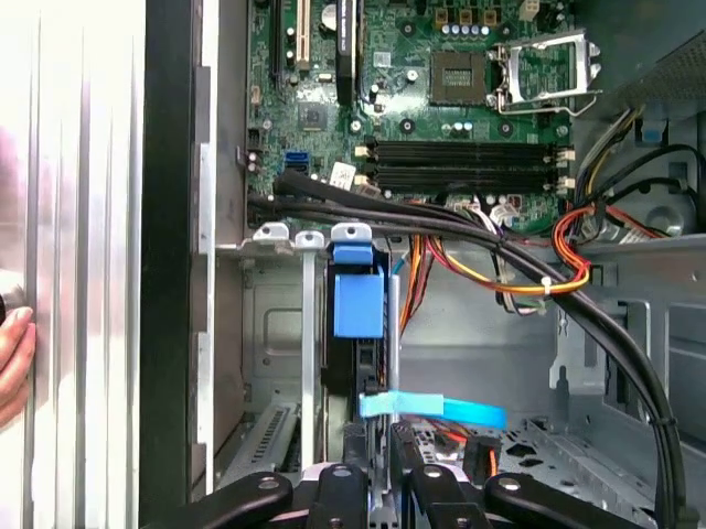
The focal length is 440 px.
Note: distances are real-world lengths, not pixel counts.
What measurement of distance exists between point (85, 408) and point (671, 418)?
1.287 feet

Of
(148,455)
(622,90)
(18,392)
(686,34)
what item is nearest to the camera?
(148,455)

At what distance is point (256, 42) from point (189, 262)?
0.236 metres

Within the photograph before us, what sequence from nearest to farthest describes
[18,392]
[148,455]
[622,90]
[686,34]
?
[148,455] < [686,34] < [622,90] < [18,392]

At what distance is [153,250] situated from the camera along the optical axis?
0.169 m

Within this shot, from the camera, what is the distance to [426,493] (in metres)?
0.101

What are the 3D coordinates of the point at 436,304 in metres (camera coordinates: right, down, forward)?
(0.066, 0.028, 0.348)

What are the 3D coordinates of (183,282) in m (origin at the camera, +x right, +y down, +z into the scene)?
(-0.066, 0.005, 0.169)

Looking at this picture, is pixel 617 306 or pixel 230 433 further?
pixel 617 306

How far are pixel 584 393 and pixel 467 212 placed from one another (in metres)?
0.145

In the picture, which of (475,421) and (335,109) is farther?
(335,109)

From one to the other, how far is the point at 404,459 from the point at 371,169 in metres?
0.225

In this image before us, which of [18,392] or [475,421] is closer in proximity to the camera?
[475,421]

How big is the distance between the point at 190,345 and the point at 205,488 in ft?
0.198

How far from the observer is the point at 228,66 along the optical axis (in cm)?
28.4

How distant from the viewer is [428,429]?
1.082 ft

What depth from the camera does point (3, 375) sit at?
0.314 metres

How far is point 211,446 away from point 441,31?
32.4 centimetres

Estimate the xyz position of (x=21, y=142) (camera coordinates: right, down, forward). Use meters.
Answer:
(-0.264, -0.101, 0.342)

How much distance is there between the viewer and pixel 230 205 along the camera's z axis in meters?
0.291

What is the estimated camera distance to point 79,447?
13.48 inches

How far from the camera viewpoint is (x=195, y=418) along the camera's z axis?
174mm

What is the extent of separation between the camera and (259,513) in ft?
0.317
